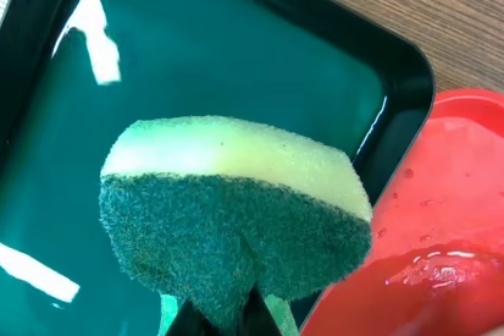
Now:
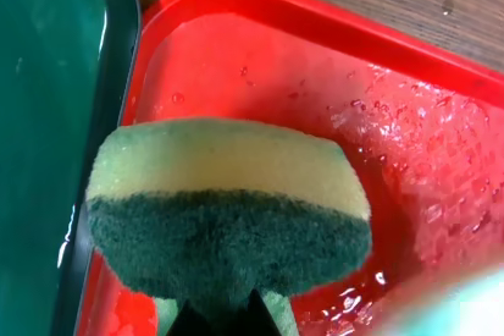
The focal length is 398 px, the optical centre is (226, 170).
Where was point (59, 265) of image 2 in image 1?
hidden
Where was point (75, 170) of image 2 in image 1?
hidden
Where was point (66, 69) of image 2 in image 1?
[339, 133]
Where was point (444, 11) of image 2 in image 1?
out of view
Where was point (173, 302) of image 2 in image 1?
on the gripper
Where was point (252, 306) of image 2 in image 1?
on the gripper
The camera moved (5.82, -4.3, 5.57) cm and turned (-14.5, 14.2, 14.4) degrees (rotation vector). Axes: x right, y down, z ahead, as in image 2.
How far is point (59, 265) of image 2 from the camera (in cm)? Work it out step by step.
In image 1: hidden, so can't triangulate
Estimated depth ≈ 18.8 cm
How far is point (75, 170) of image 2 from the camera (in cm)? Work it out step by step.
In image 1: hidden, so can't triangulate
Estimated depth ≈ 17.3 cm
